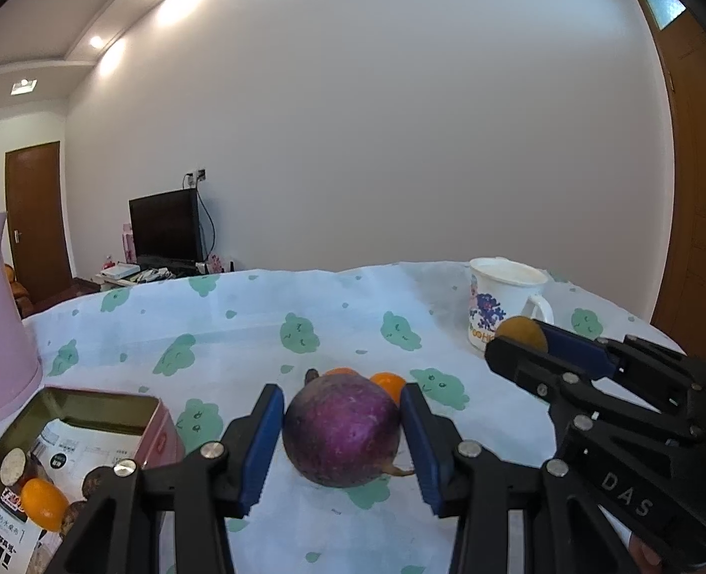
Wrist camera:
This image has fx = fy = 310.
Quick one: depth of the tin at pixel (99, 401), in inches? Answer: The camera is 6.5 in from the tin at pixel (99, 401).
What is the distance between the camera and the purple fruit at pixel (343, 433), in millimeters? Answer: It's 96 mm away.
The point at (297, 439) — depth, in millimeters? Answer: 100 mm from the camera.
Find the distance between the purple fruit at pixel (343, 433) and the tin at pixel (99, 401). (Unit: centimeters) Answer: About 21.0 cm.
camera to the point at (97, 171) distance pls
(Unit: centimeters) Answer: It's about 205.1 cm away.
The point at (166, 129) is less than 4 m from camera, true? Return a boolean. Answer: True
